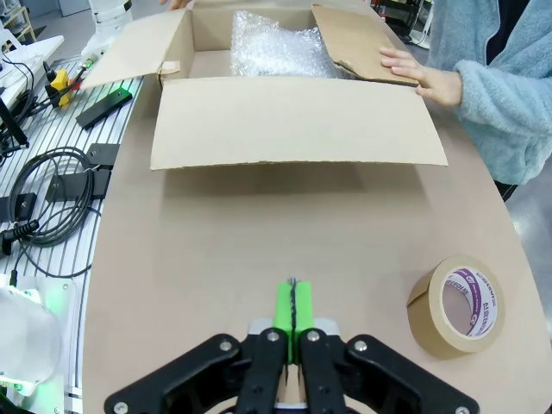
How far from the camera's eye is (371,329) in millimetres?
301

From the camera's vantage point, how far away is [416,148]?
0.322 m

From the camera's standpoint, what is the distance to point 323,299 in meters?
0.316

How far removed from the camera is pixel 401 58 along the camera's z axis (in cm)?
40.1

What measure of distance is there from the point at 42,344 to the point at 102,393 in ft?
0.642

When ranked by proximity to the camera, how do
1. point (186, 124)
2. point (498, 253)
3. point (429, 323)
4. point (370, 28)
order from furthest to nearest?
point (370, 28) > point (498, 253) > point (186, 124) > point (429, 323)

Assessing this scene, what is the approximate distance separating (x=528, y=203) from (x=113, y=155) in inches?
91.48

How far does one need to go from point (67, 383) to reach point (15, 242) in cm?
30.7

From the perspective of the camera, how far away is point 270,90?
0.340m

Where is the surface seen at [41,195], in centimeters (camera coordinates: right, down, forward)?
(-50.2, -4.1, 52.3)

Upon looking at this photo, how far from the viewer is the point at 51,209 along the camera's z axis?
1.663 feet

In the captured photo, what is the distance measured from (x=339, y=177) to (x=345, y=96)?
0.362ft

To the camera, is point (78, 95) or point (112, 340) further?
point (78, 95)

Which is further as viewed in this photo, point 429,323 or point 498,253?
point 498,253

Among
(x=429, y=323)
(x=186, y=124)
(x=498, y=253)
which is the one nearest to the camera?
(x=429, y=323)

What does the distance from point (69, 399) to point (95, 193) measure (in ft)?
1.240

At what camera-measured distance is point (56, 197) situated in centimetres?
51.0

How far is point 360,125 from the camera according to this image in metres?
0.327

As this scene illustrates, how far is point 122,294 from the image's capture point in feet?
0.985

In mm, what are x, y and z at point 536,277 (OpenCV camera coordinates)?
(1539, 370, 1311)

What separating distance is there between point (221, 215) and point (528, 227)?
204.2cm

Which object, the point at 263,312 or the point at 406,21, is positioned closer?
the point at 263,312

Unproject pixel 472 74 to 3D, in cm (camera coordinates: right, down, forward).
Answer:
(30.1, -21.4, 36.8)
